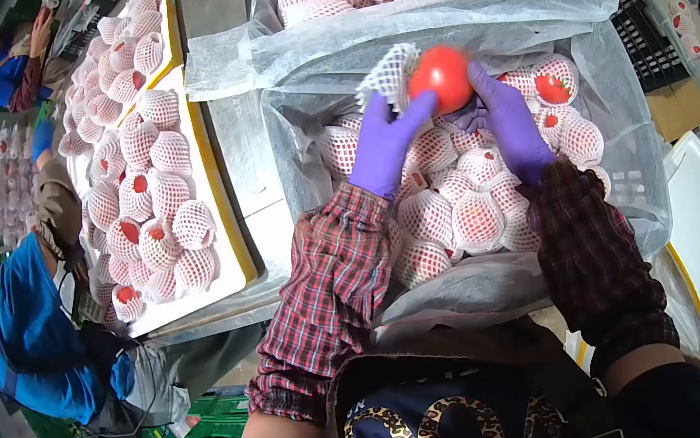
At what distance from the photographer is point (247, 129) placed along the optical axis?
49.2cm

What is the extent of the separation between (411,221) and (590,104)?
352 millimetres

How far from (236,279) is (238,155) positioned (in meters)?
0.216

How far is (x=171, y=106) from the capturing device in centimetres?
45.7

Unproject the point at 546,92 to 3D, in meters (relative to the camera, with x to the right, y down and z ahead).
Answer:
(0.307, -0.208, 0.362)

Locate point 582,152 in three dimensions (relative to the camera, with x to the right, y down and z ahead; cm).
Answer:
(33.6, -10.0, 32.4)

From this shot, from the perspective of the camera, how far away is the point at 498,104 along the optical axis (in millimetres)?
228

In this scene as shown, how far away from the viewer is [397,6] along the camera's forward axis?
276 millimetres

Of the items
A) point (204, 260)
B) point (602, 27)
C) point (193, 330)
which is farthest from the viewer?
point (193, 330)

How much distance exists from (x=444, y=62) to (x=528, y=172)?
0.431ft

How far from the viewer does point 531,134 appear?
23.1 centimetres

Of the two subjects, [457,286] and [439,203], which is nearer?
[457,286]

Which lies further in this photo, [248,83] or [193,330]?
[193,330]

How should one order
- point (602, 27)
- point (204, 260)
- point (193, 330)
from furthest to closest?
point (193, 330), point (204, 260), point (602, 27)

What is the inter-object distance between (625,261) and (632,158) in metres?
0.198

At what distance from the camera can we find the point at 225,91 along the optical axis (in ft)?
1.114

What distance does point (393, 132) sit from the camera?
0.819 feet

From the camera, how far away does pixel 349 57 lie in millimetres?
298

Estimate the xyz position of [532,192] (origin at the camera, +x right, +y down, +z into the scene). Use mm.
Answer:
(177, -26, 247)

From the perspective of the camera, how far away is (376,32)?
0.851ft

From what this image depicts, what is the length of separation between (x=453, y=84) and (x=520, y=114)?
70mm

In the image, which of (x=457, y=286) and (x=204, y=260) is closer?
(x=457, y=286)

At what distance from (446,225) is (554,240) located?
198mm
